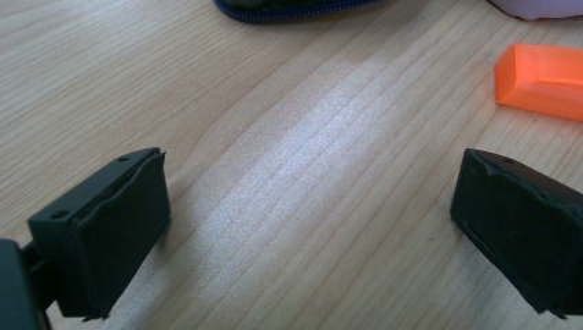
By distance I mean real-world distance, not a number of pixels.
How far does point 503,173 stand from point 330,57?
78 mm

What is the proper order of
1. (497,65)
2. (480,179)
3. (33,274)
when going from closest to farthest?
(33,274)
(480,179)
(497,65)

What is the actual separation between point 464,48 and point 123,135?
141 mm

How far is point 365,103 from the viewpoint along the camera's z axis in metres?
0.114

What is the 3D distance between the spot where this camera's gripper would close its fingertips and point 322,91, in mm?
31

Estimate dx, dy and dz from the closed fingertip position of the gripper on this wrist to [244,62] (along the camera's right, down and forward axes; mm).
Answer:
(-29, -44, 10)

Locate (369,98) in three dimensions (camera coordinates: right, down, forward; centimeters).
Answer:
(3.0, -2.6, 11.5)

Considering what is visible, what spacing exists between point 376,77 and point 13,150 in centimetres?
13.7

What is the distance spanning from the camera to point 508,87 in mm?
109

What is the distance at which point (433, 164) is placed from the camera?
0.104 metres

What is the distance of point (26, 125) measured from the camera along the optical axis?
109mm

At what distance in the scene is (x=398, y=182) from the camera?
0.334 feet

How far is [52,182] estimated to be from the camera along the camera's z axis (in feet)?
0.331

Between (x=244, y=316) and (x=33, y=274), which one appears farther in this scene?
(x=244, y=316)

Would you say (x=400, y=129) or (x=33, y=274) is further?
(x=400, y=129)

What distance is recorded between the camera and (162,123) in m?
0.110

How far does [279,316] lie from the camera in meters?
0.086

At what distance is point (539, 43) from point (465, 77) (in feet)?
0.133

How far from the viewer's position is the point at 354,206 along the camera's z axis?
9.9 cm

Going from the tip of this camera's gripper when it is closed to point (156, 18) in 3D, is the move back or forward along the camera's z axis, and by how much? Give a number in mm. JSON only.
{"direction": "forward", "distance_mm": 19}

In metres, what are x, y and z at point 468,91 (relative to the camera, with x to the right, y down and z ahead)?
(0.070, -0.029, 0.117)

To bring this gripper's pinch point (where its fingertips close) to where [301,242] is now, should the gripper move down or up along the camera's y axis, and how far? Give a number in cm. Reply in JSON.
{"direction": "down", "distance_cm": 2.2}

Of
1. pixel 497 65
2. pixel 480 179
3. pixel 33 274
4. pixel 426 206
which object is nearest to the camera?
pixel 33 274

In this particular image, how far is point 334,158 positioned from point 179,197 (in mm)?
54

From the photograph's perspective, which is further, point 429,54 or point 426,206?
point 429,54

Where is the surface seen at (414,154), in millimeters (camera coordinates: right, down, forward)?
(44, -4, 106)

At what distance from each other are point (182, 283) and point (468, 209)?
8.5cm
